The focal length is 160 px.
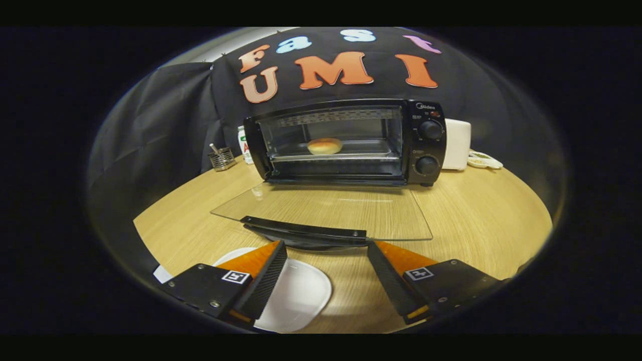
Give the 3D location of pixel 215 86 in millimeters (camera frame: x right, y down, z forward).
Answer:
(-777, -817, 740)

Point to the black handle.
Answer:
[303, 230]

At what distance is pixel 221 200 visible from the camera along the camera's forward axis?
0.32 meters

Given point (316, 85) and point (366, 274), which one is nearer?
point (366, 274)

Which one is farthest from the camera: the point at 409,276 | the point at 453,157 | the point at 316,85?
the point at 316,85

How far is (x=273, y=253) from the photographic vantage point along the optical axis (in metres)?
0.12

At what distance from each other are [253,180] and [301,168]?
190mm

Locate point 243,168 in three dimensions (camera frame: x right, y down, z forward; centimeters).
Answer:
(-30.8, -8.2, 56.0)

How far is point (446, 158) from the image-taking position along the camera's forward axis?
0.30 m

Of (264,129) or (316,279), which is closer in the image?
(316,279)

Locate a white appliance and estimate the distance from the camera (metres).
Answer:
(456, 144), 0.270 metres

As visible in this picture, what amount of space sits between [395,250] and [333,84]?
0.82 metres

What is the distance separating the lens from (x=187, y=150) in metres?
0.75

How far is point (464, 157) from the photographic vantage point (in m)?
0.28

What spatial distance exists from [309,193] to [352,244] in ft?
0.57

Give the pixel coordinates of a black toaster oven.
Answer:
(346, 143)

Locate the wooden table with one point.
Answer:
(481,215)

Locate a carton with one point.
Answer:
(244, 145)

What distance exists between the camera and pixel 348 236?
0.489 ft

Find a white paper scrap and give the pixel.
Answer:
(161, 274)

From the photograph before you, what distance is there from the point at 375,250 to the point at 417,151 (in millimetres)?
181

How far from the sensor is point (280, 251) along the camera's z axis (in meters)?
0.13

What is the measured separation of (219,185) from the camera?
0.42m
